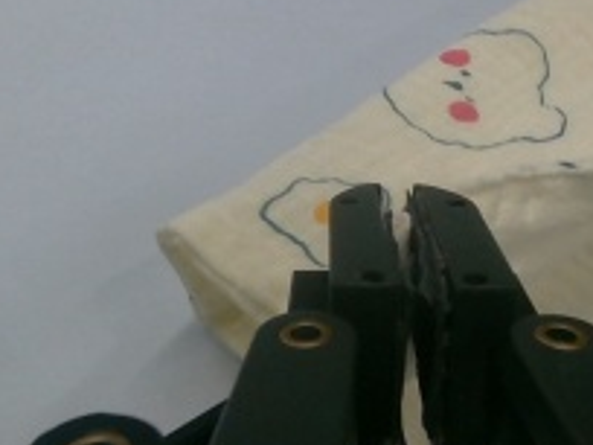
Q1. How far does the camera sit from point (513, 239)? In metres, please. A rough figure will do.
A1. It's about 0.15m away.

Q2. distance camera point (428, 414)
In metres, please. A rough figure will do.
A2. That's 0.09m.

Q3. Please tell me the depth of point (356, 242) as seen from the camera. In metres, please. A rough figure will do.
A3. Depth: 0.10m.

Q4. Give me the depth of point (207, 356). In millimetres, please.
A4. Close to 162mm.

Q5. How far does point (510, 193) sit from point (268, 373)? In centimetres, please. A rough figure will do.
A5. Somewhere around 10cm.

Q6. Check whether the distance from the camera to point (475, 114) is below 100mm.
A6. nope

